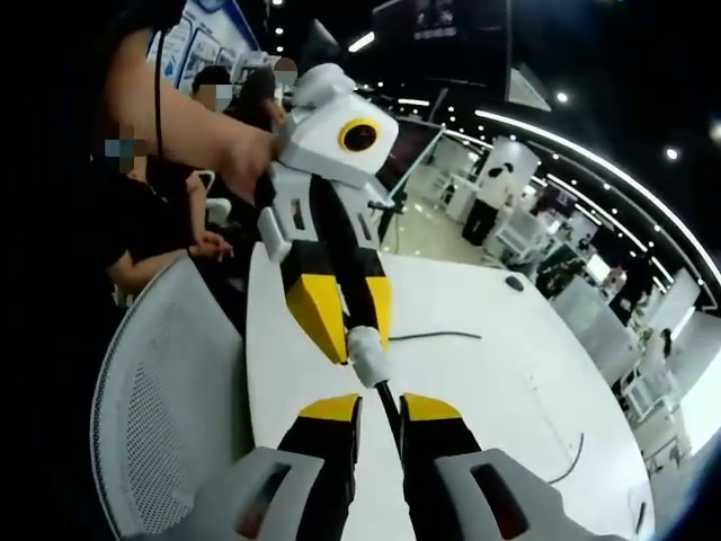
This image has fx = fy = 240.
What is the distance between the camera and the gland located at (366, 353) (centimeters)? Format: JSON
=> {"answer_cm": 11.9}
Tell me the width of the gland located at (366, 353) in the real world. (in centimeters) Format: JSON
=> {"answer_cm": 1.9}
